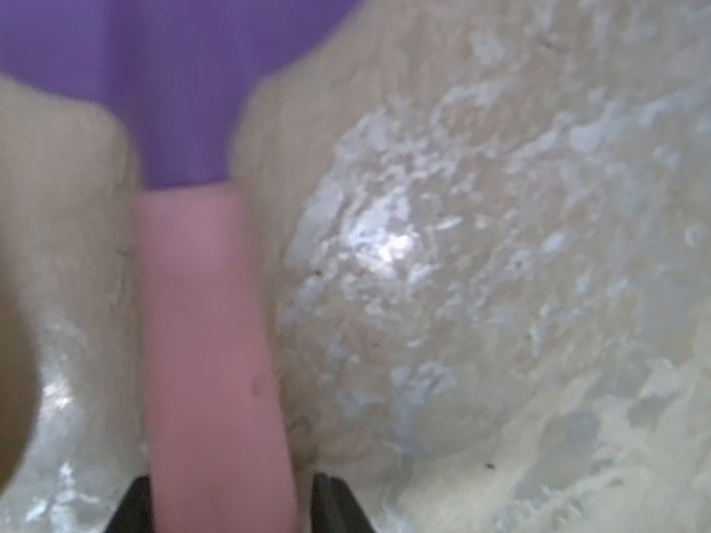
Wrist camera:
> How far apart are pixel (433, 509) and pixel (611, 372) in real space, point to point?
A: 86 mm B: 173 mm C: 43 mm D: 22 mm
C
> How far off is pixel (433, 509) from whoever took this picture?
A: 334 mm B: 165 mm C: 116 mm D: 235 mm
C
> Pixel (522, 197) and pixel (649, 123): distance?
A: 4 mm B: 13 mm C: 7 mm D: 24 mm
D
